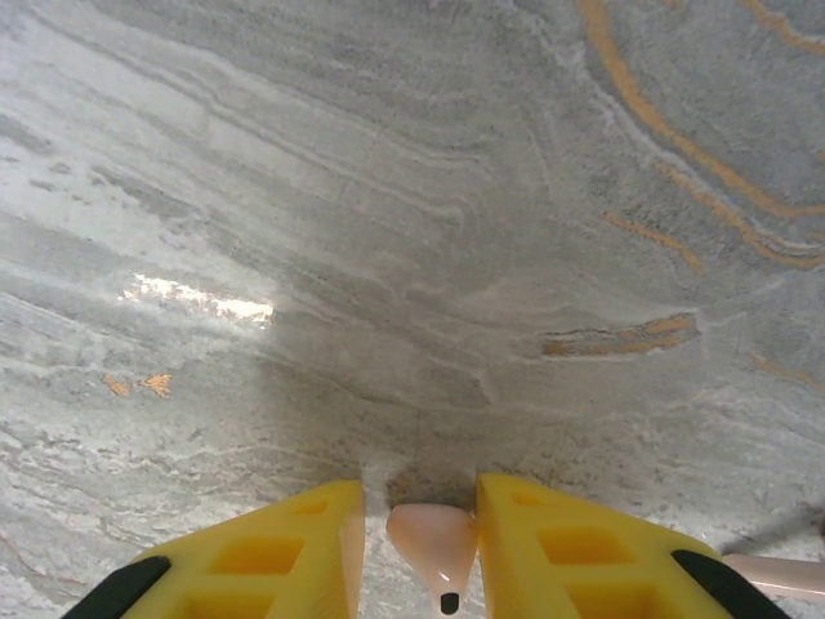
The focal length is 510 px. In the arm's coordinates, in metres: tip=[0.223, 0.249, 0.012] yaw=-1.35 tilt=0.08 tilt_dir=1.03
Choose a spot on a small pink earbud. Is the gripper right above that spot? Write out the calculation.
Small pink earbud: at (433, 535)
Spot straight below the gripper: (419, 500)
Gap right in the image ≈ 0.003 m
Gap up in the image ≈ -0.004 m
Image right, in the arm's axes = (cos(yaw), sin(yaw)) = (cos(-1.35), sin(-1.35)) = (0.219, -0.976)
Image up, in the arm's axes = (-sin(yaw), cos(yaw)) = (0.976, 0.219)
Move = gap right × image right + gap up × image up = 0.003 × (0.219, -0.976) + (-0.004) × (0.976, 0.219) = (-0.003, -0.004) m
Goal = tip + move = (0.223, 0.249) + (-0.003, -0.004) = (0.220, 0.245) m
Distance to move = √((-0.003)² + (-0.004)²) = 0.005 m
Lined up (within 0.02 m)? 0.005 < 0.02, so yes
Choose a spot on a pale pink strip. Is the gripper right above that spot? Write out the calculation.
Pale pink strip: at (774, 574)
Spot straight below the gripper: (419, 500)
Gap right in the image ≈ 0.066 m
Gap up in the image ≈ -0.014 m
Image right, in the arm's axes = (cos(yaw), sin(yaw)) = (cos(-1.35), sin(-1.35)) = (0.219, -0.976)
Image up, in the arm's axes = (-sin(yaw), cos(yaw)) = (0.976, 0.219)
Move = gap right × image right + gap up × image up = 0.066 × (0.219, -0.976) + (-0.014) × (0.976, 0.219) = (0.001, -0.067) m
Goal = tip + move = (0.223, 0.249) + (0.001, -0.067) = (0.224, 0.182) m
Distance to move = √(0.001² + (-0.067)²) = 0.067 m
Lined up (within 0.02 m)? 0.067 ≥ 0.02, so no
